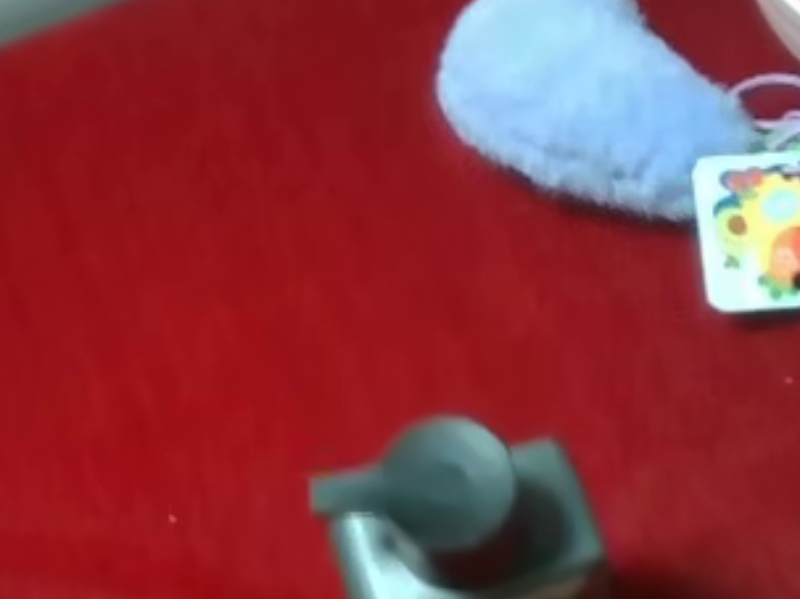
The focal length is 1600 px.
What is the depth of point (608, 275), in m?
0.519
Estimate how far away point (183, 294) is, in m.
0.551
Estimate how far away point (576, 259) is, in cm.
52.3
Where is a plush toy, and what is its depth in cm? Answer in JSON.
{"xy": [561, 83], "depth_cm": 49.7}
